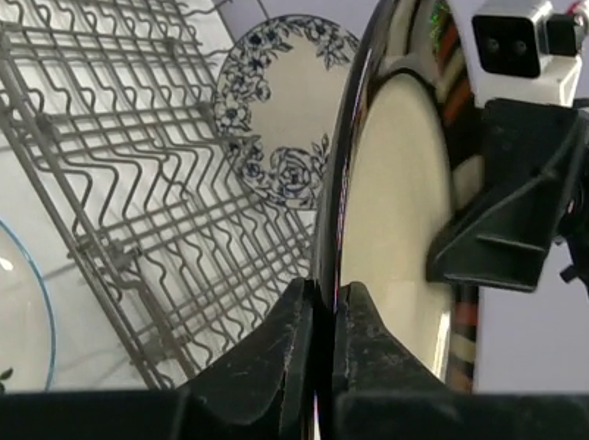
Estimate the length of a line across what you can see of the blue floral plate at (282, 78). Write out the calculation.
Real size ≈ 20.7 cm
Opposite edges: (254, 190), (300, 15)
Size in the image = √((300 - 254)² + (190 - 15)²) = 181 px
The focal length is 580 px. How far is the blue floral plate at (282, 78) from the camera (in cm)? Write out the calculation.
Depth = focal length · real size / size in the image = 580 · 20.7 / 181 = 66.3 cm
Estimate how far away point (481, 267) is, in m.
0.291
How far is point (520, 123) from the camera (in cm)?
31.2
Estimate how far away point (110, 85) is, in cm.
55.6
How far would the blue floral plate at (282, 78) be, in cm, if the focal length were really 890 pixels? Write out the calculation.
Depth = focal length · real size / size in the image = 890 · 20.7 / 181 = 101.8 cm
